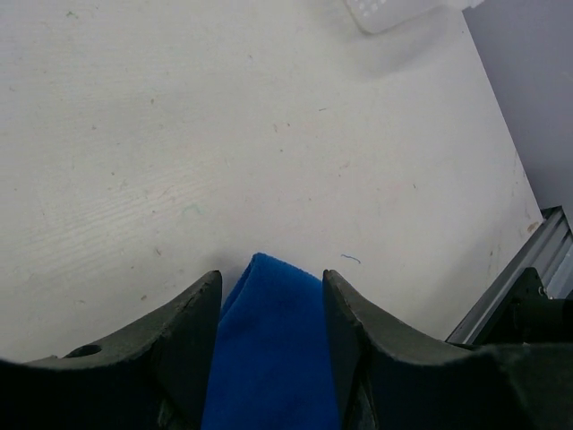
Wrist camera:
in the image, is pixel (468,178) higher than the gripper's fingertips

Yes.

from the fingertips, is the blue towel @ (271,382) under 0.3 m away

Yes.

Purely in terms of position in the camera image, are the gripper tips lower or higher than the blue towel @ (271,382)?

Higher.

